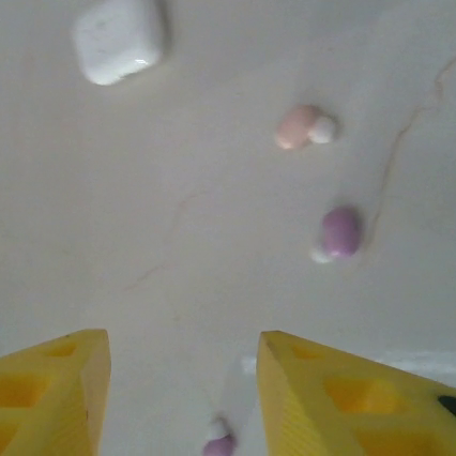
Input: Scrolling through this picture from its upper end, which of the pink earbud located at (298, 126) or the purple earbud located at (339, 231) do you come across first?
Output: the pink earbud
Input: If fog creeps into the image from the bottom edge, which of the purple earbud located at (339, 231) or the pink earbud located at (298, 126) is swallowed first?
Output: the purple earbud
